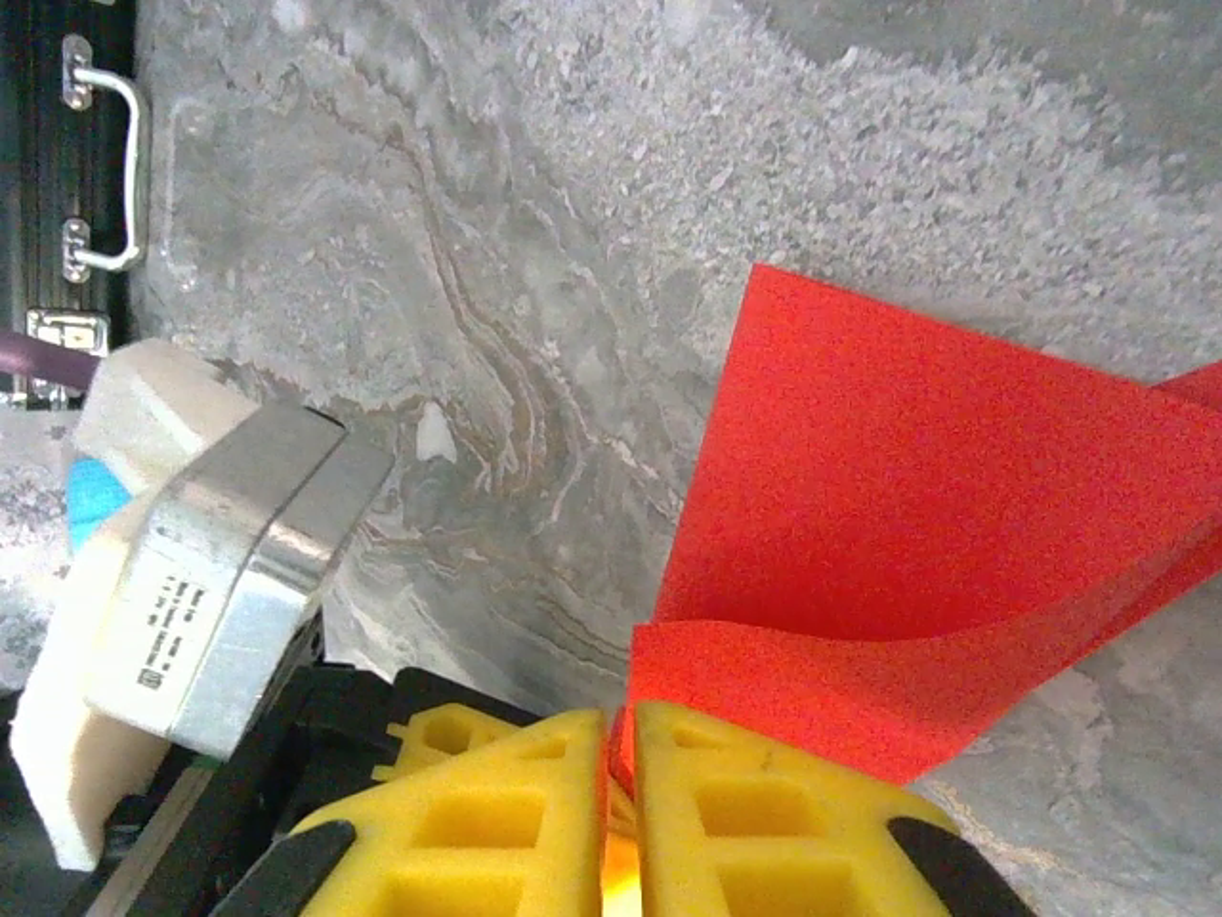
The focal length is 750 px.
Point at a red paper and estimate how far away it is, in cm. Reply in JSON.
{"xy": [930, 511], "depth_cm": 11.2}
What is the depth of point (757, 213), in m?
0.135
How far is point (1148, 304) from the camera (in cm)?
9.5
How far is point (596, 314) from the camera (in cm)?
16.6
